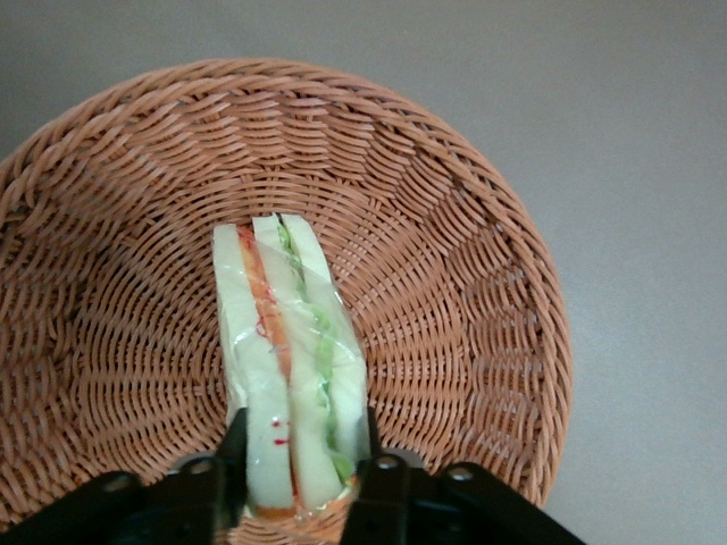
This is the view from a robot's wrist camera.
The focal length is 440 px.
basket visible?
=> yes
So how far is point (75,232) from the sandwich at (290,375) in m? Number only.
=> 0.145
